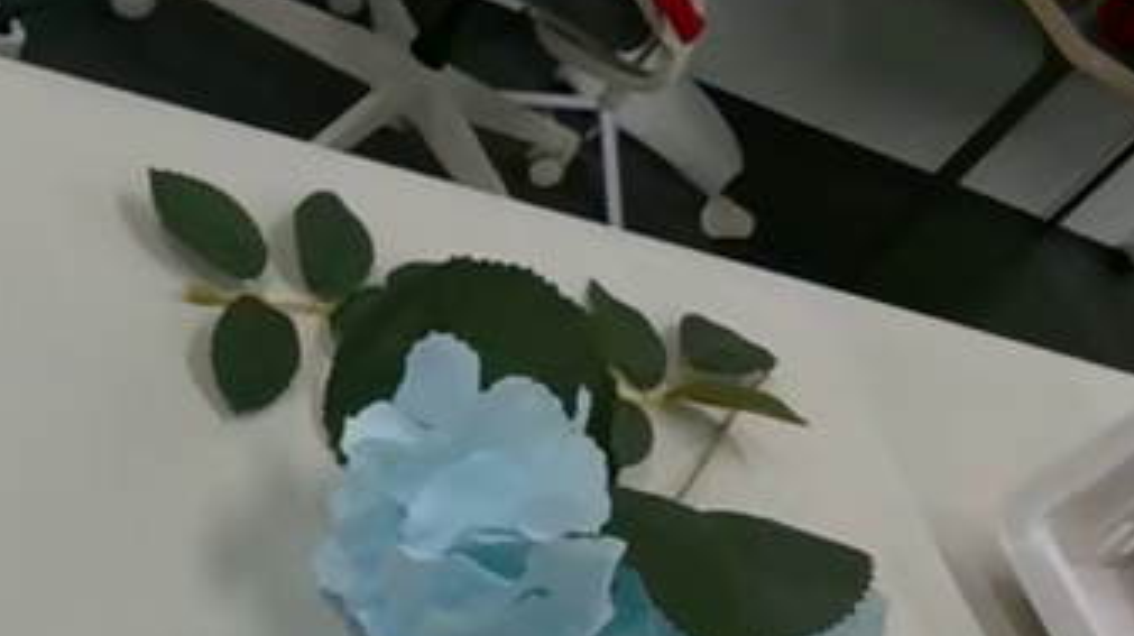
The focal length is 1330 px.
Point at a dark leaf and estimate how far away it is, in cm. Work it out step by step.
Position in the image: (196, 217)
Edges: (153, 169), (258, 273)
Apparent size = √((258 − 153)² + (273 − 169)²) = 148 px
Actual size ≈ 4.5 cm
Depth = focal length × actual size ÷ apparent size = 1330 × 4.5 ÷ 148 = 40.4 cm
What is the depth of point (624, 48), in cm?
153.0
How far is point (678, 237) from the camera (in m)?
2.280
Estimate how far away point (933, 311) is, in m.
2.806
